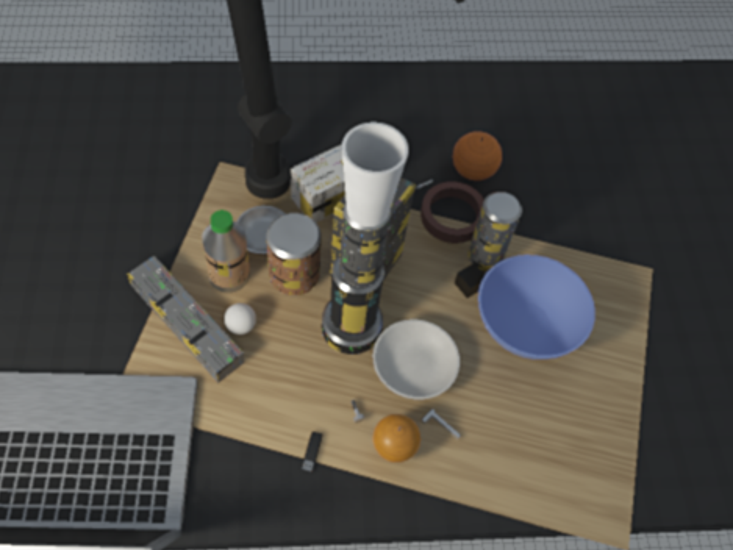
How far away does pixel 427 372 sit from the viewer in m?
1.147

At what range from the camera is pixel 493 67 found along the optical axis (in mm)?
1459

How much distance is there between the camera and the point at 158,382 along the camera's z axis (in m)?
1.106

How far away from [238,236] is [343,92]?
41.7cm

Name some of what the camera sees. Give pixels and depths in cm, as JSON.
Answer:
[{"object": "bowl", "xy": [416, 360], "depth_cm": 115.6}, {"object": "block", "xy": [469, 280], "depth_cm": 119.5}, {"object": "bottle", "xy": [225, 252], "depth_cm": 110.6}, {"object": "ball", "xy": [239, 317], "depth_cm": 113.0}]

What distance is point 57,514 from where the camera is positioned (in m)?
1.010

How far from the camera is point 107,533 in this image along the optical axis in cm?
94.2

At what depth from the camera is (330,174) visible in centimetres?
122.0

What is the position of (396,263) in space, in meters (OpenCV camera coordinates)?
(0.044, -0.018, 1.239)

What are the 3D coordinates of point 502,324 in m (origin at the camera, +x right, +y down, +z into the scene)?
(0.194, 0.070, 1.192)

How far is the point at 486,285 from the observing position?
1.179 m

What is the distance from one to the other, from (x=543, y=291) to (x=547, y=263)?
0.148 ft

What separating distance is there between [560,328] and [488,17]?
1856 mm

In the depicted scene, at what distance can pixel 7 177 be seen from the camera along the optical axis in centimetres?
127.4

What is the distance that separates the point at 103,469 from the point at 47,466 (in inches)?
2.77
